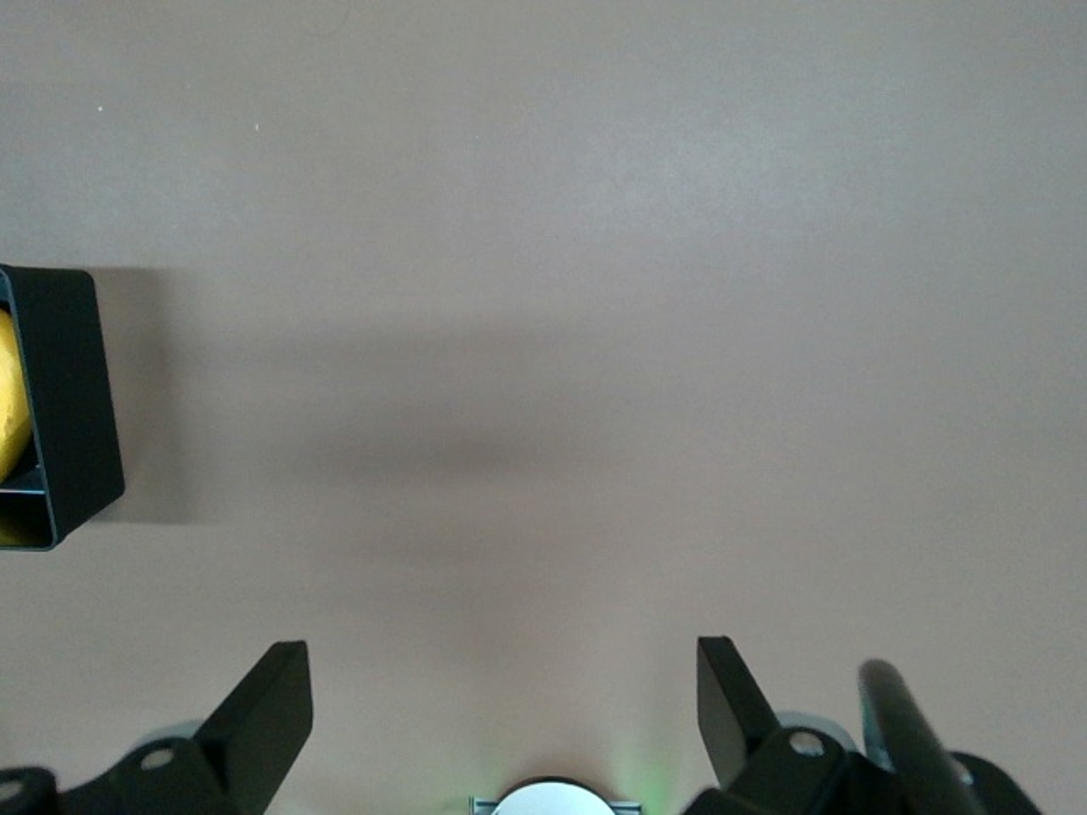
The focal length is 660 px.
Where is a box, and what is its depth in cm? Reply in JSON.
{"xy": [68, 410], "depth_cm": 55.9}
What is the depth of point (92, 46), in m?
0.551
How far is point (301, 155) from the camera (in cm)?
56.2
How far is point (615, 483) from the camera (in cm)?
61.9
